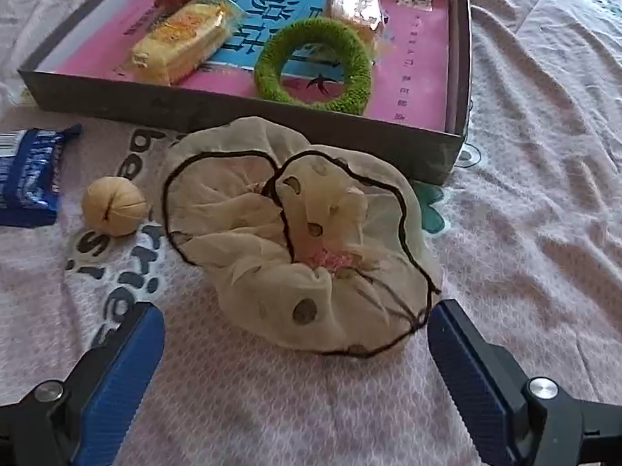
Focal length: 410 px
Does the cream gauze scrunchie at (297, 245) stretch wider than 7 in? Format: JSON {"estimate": false}
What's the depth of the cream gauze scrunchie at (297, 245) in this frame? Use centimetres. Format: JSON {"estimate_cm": 15.4}
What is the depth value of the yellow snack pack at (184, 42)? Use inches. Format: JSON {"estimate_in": 9.6}
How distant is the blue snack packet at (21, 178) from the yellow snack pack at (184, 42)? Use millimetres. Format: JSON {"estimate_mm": 133}
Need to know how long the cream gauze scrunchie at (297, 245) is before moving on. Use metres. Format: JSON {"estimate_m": 0.111}
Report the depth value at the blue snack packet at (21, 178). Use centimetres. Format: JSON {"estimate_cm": 19.9}
